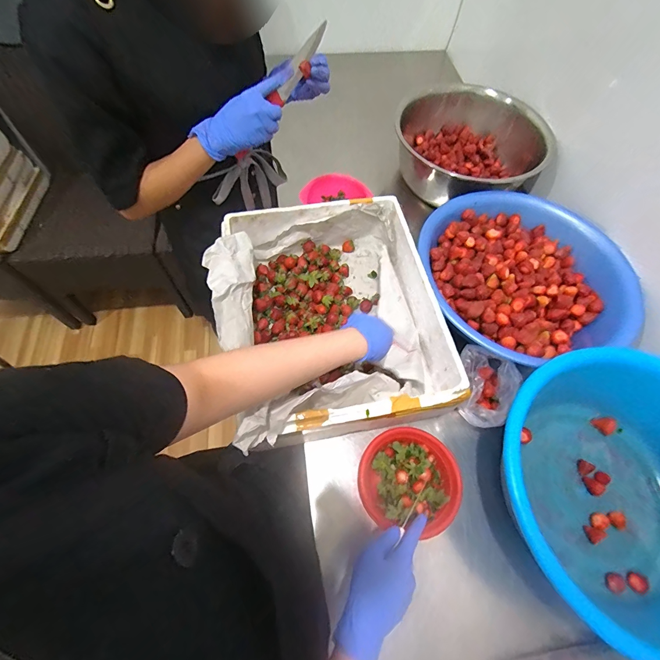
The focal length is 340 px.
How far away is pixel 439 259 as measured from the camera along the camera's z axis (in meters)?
0.686

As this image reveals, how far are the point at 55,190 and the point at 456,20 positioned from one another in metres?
1.374

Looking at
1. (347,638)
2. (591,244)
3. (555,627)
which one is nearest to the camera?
(347,638)

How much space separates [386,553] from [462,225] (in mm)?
596

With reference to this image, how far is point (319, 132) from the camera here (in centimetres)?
101.2

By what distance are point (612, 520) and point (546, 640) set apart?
0.662ft

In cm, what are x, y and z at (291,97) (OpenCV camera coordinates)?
(-6.4, -38.2, 56.7)

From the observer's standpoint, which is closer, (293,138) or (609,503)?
(609,503)

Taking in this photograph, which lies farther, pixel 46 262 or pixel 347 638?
pixel 46 262

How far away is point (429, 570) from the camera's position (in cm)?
53.7

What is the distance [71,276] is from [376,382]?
119.4 centimetres

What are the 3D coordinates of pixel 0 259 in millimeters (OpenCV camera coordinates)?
(-1009, -215, 1057)

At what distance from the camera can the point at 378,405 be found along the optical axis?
51.9 centimetres

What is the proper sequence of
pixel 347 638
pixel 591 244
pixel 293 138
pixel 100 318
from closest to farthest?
pixel 347 638, pixel 591 244, pixel 293 138, pixel 100 318

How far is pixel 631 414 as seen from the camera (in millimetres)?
578

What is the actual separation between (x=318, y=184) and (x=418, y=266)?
1.129 ft

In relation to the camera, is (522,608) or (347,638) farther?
(522,608)

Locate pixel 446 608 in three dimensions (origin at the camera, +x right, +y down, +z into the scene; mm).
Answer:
(173, 413, 511)

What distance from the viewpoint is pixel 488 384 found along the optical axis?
0.607 meters

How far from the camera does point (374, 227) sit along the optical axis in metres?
0.753

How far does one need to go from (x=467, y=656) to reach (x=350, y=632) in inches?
10.01

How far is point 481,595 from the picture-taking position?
512 millimetres

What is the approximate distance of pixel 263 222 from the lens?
0.674 meters
